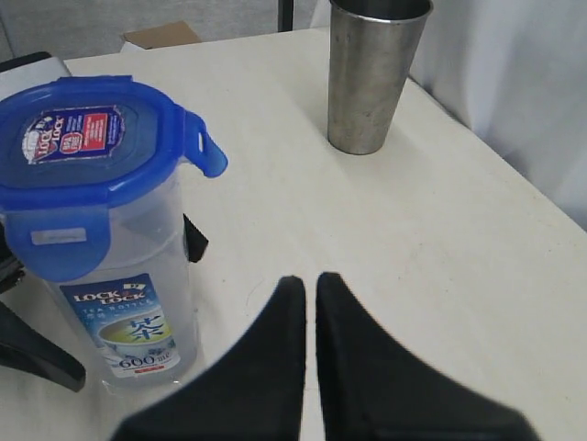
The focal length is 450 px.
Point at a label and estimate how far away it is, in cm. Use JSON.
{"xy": [119, 311], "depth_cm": 22.2}
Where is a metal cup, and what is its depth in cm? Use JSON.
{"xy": [376, 34], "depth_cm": 36.9}
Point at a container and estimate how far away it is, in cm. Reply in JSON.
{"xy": [93, 147], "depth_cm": 18.0}
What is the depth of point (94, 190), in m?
0.164
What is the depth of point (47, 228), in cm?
16.0
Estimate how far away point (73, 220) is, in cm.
16.2
